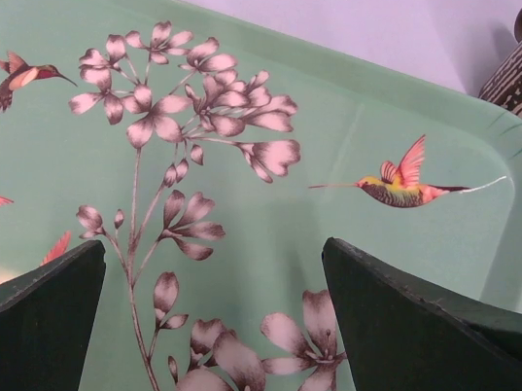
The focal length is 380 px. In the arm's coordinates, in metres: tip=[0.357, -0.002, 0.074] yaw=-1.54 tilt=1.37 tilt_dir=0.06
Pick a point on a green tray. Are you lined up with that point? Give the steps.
Green tray: at (228, 288)
Spot straight below the gripper: (227, 287)
Error right in the picture ≈ 0.001 m
Error up in the picture ≈ 0.000 m
Picture right, in the arm's axes = (cos(yaw), sin(yaw)) = (cos(-1.54), sin(-1.54)) = (0.031, -1.000)
Picture up, in the arm's axes = (-sin(yaw), cos(yaw)) = (1.000, 0.031)
Move = error right * picture right + error up * picture up = 0.001 * (0.031, -1.000) + 0.000 * (1.000, 0.031) = (0.000, -0.001) m
Target = tip + move = (0.357, -0.002) + (0.000, -0.001) = (0.357, -0.003) m
Distance to move = sqrt(0.000^2 + (-0.001)^2) = 0.001 m
Lined up (within 0.02 m)? 0.001 < 0.02, so yes
